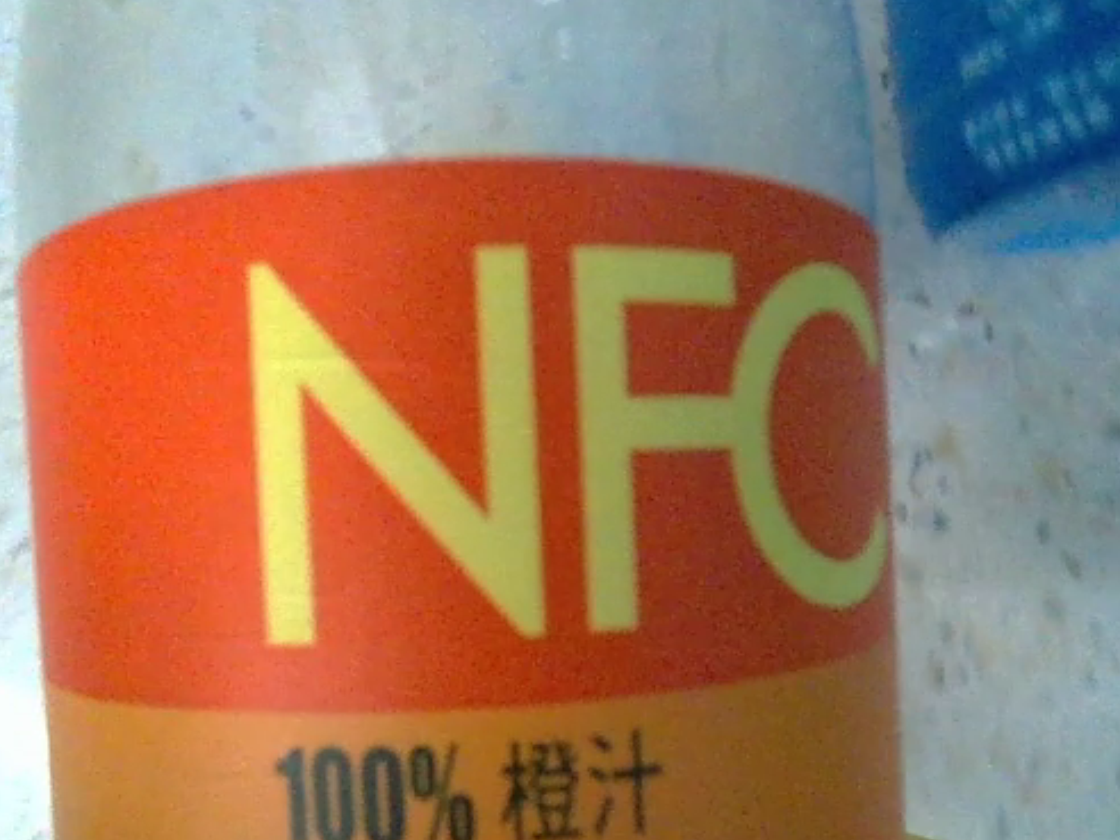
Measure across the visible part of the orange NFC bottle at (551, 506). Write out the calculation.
True size ≈ 5.4 cm
Endpoints: (37, 533), (885, 490)
Size in pixels = √((885 − 37)² + (533 − 490)²) = 849 px
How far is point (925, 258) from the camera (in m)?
0.107
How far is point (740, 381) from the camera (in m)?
0.049
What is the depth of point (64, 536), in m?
0.054
